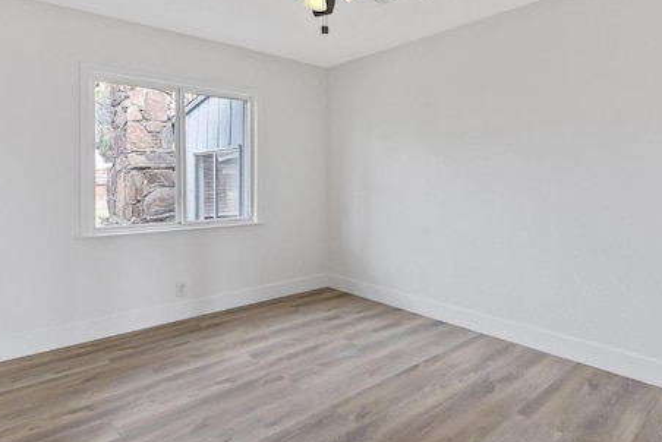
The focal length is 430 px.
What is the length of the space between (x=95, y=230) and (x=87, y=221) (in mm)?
106

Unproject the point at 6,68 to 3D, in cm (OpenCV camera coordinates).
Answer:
(-226, -108, 304)

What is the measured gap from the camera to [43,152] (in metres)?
3.24

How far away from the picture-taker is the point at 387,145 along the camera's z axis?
4256 mm

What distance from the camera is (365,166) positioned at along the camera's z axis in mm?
4501

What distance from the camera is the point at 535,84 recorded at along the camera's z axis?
307cm

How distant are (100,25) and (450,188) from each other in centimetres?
314

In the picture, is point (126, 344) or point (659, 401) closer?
point (659, 401)

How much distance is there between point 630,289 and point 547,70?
5.23 feet

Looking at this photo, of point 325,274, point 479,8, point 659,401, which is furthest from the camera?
point 325,274

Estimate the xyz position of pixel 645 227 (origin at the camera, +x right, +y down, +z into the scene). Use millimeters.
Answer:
(1967, 37, 2613)

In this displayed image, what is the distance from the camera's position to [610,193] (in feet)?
9.01

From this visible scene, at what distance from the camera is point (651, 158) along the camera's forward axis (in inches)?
101

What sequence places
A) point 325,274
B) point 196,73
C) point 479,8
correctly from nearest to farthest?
point 479,8, point 196,73, point 325,274

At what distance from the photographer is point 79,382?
2.87 metres

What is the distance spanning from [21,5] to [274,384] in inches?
124

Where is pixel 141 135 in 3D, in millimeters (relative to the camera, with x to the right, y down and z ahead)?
(-1627, -751, 3755)

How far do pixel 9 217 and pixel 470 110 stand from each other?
356 cm

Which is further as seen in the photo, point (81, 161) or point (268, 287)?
point (268, 287)

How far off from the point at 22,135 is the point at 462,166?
11.0 feet

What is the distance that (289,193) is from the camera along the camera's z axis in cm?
467

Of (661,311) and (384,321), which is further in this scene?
(384,321)

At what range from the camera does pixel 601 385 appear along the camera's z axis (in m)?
2.69
